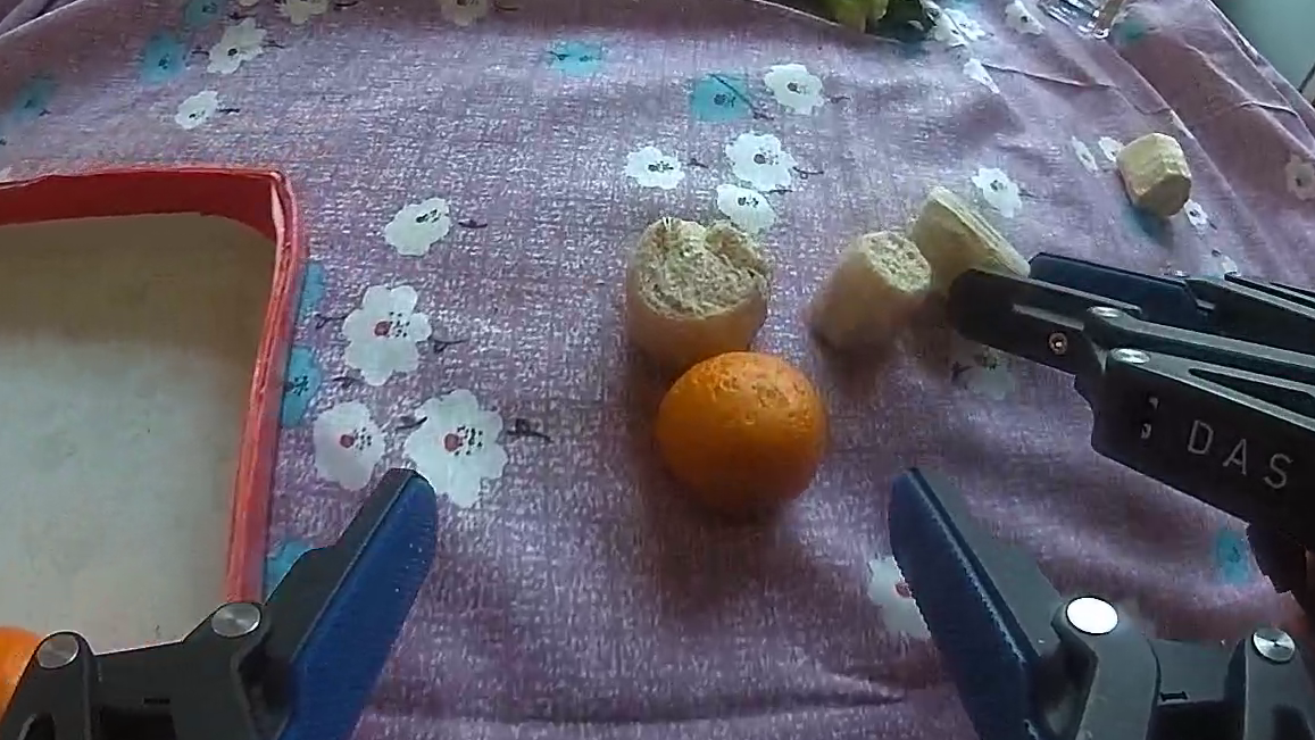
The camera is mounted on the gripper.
> Planning a pinch grasp on the small orange at column 740, row 426: how wide is it? Tell me briefly.
I'd put it at 1.3 inches.
